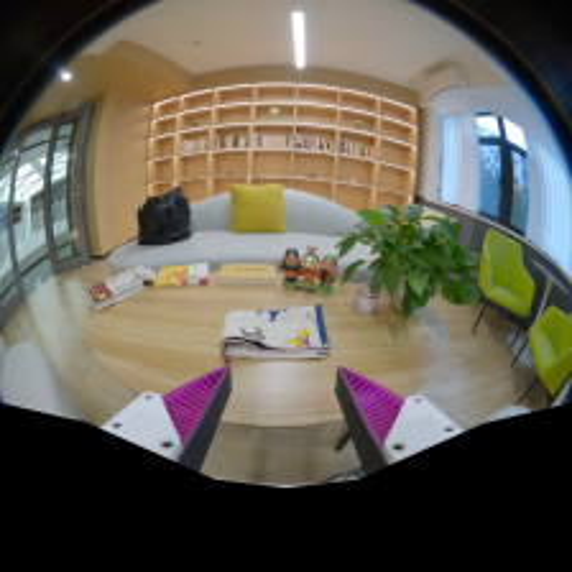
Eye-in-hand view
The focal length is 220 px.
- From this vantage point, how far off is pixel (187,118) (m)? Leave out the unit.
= 2.33
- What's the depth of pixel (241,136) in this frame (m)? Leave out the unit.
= 2.56
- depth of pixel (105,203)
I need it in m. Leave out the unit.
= 1.88
